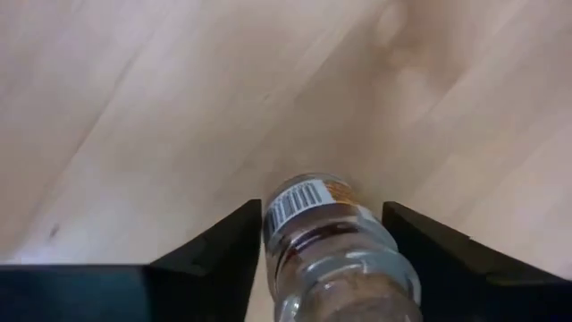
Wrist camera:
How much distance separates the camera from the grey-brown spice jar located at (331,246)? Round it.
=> Its depth is about 3in.
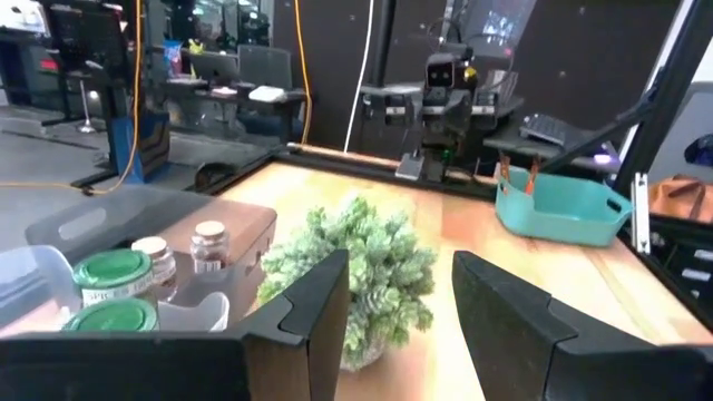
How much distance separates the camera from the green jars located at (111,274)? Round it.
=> Its depth is about 9in.
